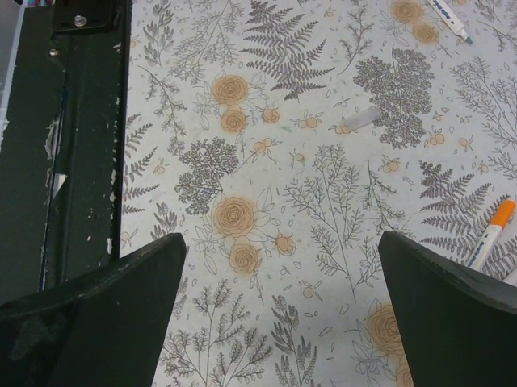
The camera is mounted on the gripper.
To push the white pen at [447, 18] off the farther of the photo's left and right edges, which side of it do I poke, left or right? right
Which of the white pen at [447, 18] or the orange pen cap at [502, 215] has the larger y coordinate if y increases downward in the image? the orange pen cap
